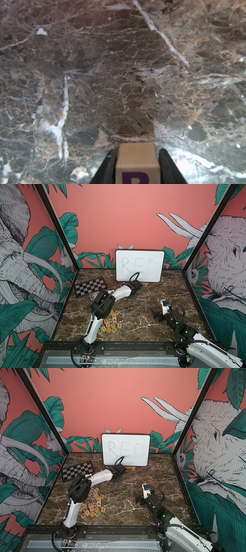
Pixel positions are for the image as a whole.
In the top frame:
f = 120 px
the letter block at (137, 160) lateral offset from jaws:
right by 0.1 centimetres
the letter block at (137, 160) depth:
8.0 centimetres
